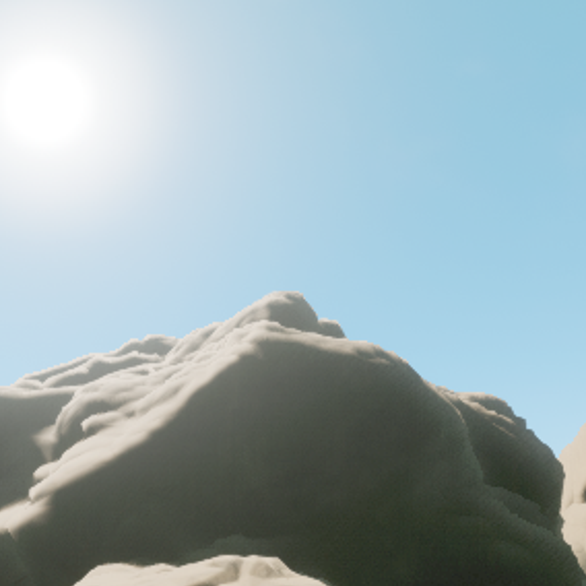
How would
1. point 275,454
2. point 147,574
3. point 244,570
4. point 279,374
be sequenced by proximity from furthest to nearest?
point 279,374, point 275,454, point 147,574, point 244,570

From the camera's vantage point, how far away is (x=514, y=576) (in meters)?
26.5

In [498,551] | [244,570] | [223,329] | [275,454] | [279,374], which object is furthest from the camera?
[223,329]

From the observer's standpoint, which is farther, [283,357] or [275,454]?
[283,357]

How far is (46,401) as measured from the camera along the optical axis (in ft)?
133

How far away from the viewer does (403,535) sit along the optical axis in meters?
29.5

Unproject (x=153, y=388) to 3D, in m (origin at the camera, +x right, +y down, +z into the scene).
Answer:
(-7.97, 5.65, 36.32)

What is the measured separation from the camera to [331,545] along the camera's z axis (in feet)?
88.1

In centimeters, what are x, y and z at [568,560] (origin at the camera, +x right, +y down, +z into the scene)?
(1149, 1158, 2941)

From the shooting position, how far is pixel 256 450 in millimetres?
30335

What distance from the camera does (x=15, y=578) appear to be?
2328 centimetres

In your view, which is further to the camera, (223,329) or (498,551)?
(223,329)

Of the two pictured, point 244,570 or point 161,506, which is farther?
point 161,506

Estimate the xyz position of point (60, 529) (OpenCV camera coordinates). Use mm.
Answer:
(-8569, 8804, 23415)

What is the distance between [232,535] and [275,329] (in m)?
15.0

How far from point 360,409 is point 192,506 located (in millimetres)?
9681

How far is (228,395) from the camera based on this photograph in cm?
3212

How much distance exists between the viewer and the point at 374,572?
1050 inches

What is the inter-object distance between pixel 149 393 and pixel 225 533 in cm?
1101

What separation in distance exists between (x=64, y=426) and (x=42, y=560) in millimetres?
13087

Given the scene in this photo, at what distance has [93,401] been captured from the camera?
117 ft

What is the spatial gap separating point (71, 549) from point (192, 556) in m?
4.58

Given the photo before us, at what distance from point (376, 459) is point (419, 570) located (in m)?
5.02
